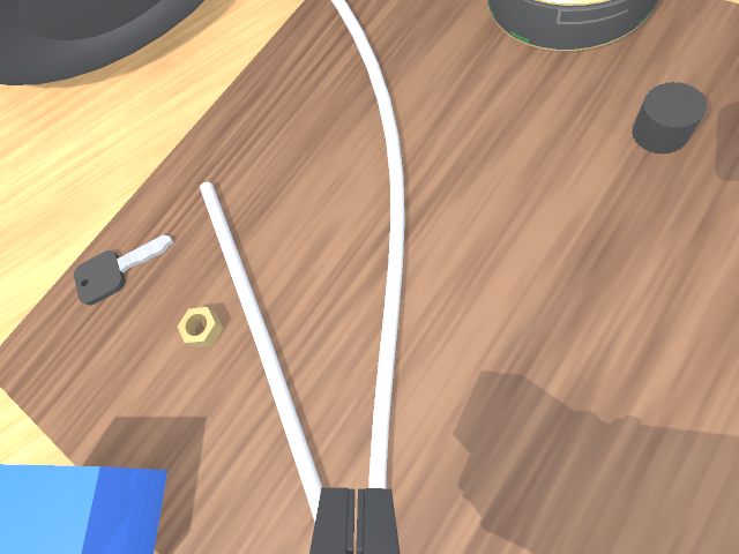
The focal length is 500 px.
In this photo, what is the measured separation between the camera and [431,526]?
0.185 meters

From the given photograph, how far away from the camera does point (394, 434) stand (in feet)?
0.654

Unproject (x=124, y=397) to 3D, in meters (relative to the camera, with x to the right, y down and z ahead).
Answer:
(-0.111, 0.055, 0.228)

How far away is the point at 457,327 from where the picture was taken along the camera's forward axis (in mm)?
211

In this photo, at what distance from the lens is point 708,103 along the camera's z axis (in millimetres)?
228

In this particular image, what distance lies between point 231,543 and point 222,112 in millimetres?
217

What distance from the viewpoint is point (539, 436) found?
18.9 centimetres

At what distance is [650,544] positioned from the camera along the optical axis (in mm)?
170

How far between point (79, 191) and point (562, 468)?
0.282 m

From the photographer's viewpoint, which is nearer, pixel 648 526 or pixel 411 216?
pixel 648 526

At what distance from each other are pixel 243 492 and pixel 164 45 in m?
0.272

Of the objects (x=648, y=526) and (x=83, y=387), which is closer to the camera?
(x=648, y=526)

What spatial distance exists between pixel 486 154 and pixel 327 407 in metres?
0.138

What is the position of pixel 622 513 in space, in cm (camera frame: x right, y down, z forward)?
(8.8, 8.2, 17.5)

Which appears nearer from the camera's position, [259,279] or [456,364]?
[456,364]

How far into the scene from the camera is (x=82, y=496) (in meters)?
0.171

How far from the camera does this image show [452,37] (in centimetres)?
27.2
